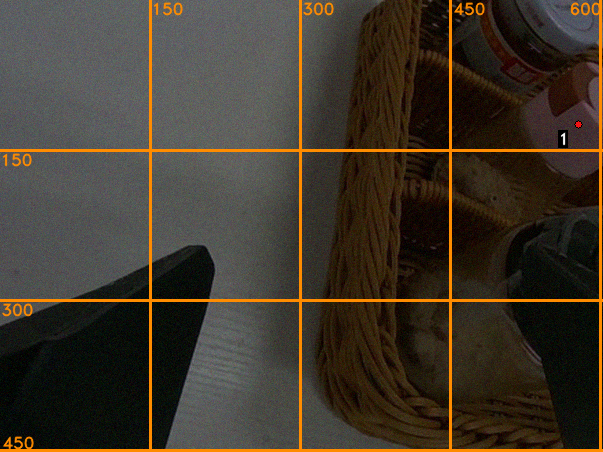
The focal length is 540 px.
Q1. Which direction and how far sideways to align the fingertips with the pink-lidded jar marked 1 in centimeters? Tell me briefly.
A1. Roughly 9.4 centimeters to the right.

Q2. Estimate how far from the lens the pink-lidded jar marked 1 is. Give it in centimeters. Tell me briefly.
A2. Its depth is about 24.0 centimeters.

